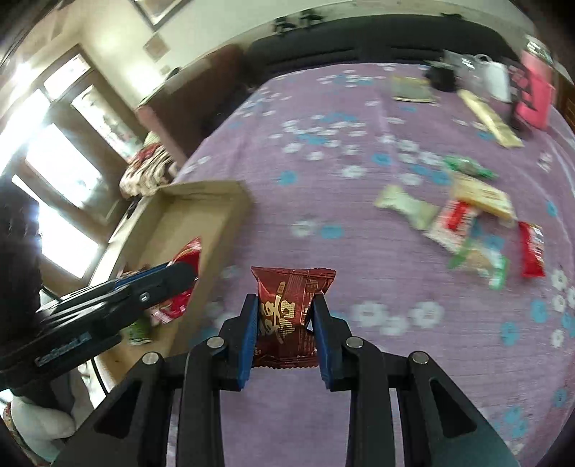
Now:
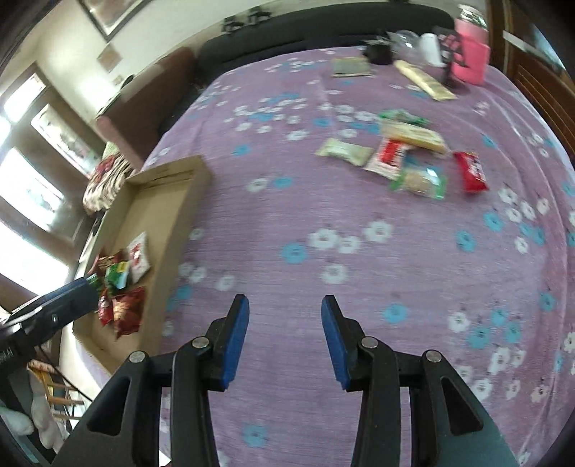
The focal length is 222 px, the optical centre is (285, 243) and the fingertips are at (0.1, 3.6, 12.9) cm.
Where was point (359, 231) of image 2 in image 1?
[407, 311]
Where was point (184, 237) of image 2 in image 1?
[216, 273]
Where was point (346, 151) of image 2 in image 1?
[410, 208]
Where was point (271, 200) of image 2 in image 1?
[316, 252]
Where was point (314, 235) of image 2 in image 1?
[359, 307]
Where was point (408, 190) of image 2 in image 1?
[469, 269]
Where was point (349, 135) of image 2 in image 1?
[411, 182]
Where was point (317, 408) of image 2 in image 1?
out of view
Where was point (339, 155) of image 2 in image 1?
[400, 211]
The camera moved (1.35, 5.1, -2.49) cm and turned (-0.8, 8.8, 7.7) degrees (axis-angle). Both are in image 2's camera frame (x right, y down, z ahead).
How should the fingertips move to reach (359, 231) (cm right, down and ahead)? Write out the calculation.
Match in image 1: (407, 311)
Lens distortion: too large to triangulate
Estimated depth ≈ 19.2 cm
Right of the camera ≈ 6.7 cm
Down from the camera ≈ -1.1 cm
From the fingertips = (right, down, depth) - fingertips = (6.7, -1.1, 19.2) - (0.1, 3.6, 12.9) = (6.6, -4.7, 6.3) cm
Is that point where the fingertips would close? no
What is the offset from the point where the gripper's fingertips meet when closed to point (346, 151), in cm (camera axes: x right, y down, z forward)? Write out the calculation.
Match in image 1: (410, 208)
Lens distortion: too large to triangulate
Estimated depth ≈ 21.5 cm
Right of the camera ≈ 6.6 cm
Down from the camera ≈ -9.8 cm
From the fingertips = (right, down, depth) - fingertips = (6.6, -9.8, 21.5) - (0.1, 3.6, 12.9) = (6.5, -13.4, 8.6) cm
Is that point where the fingertips would close? no
